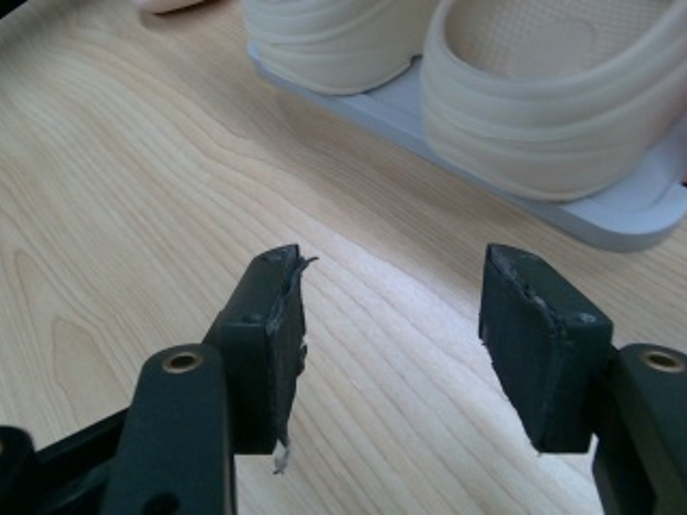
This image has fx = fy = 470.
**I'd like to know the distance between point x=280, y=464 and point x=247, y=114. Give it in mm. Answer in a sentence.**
The 3D distance between point x=280, y=464 and point x=247, y=114 comes to 183mm.

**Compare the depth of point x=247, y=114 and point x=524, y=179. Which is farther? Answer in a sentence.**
When point x=247, y=114 and point x=524, y=179 are compared by camera distance, the farther is point x=247, y=114.

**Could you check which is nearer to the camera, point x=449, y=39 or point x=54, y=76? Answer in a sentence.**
From the camera's viewpoint, the closer of point x=449, y=39 and point x=54, y=76 is point x=449, y=39.

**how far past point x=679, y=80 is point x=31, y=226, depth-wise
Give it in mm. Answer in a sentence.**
The depth gap between point x=679, y=80 and the farther point x=31, y=226 is 118mm.

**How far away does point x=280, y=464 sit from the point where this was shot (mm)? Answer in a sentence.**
From the lens, point x=280, y=464 is about 163mm away.

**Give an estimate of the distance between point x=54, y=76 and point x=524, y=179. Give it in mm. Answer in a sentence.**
The straight-line distance between point x=54, y=76 and point x=524, y=179 is 336mm.

